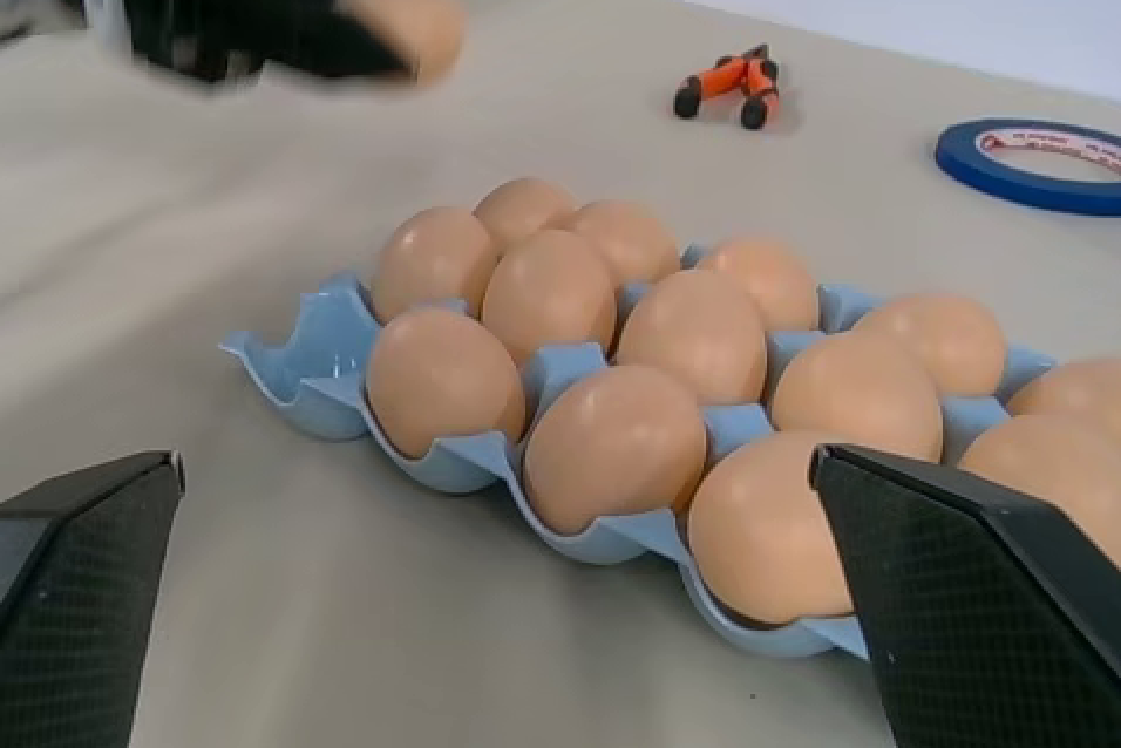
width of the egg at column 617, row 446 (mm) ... 43
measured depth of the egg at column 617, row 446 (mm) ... 214
